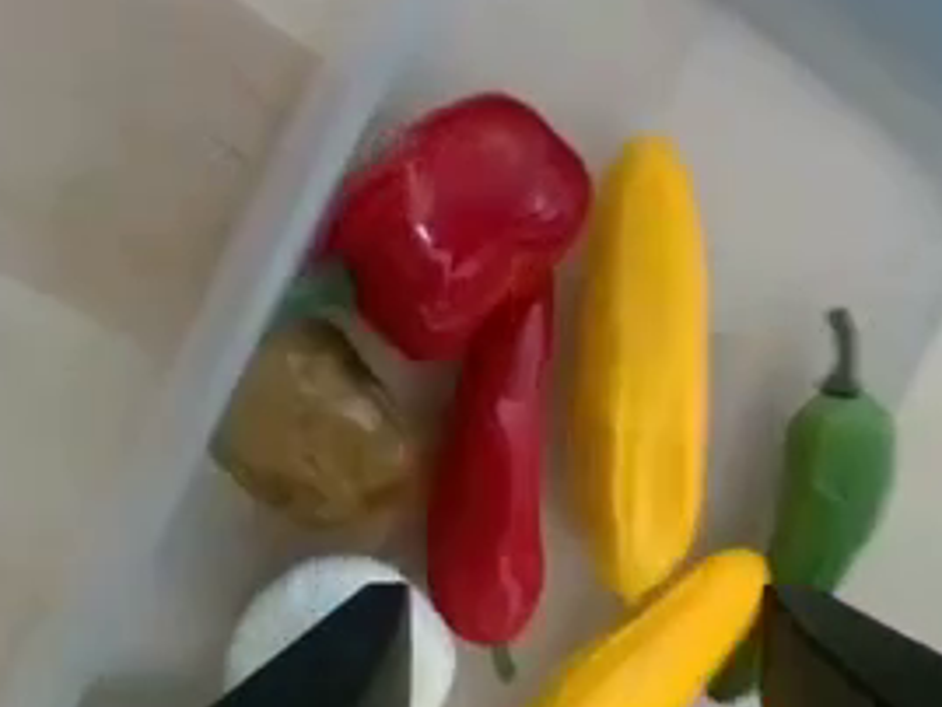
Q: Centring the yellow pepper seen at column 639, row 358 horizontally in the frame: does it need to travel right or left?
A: left
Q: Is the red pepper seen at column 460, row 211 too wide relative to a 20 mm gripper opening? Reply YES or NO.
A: YES
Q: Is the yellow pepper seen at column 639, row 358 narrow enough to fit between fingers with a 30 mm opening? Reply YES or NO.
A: YES
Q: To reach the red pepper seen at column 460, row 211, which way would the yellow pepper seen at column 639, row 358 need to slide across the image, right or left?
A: left
